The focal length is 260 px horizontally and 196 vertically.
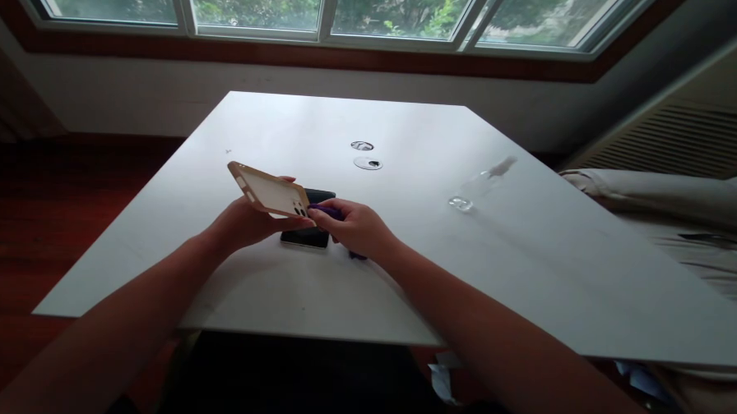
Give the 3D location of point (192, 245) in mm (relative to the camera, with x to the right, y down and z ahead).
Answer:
(-205, 63, 264)

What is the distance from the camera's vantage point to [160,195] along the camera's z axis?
1.265 feet

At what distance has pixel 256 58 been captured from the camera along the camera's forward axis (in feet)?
4.169

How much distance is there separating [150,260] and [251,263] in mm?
146

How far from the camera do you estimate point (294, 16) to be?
6741 mm

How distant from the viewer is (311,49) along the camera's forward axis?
4.310 ft

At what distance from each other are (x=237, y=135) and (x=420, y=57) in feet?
4.689

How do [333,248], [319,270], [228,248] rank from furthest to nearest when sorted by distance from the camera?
[333,248], [319,270], [228,248]

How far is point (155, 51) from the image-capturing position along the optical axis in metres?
1.024

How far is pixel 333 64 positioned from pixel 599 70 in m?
1.599

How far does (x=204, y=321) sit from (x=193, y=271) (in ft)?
0.260

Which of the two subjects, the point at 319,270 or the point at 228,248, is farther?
the point at 319,270

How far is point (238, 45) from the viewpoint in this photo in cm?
113.5

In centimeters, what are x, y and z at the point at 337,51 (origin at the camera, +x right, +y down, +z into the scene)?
(-16.7, -115.0, 137.8)

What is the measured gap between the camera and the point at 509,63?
1.797 meters

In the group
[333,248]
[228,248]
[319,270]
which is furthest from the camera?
[333,248]

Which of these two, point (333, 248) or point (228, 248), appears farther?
point (333, 248)

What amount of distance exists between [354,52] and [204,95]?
1.004m

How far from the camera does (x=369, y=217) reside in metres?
0.351

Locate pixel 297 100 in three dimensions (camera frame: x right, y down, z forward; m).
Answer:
(-0.258, -0.532, 0.905)

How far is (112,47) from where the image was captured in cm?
94.5

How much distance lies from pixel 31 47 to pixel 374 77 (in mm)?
1944
